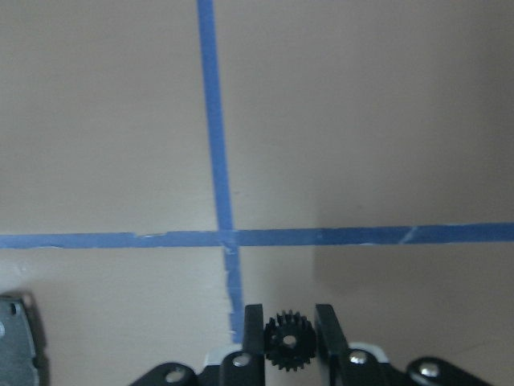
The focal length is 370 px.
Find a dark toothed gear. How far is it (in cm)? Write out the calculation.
Pixel: (290, 335)
Opposite edges: (290, 310), (290, 368)
Apparent size = 368 - 310 = 58 px
Real size ≈ 2.2 cm
Depth = focal length * real size / apparent size = 370 * 2.2 / 58 = 14.0 cm
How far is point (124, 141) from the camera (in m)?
0.24
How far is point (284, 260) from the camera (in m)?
0.22
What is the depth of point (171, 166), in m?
0.23
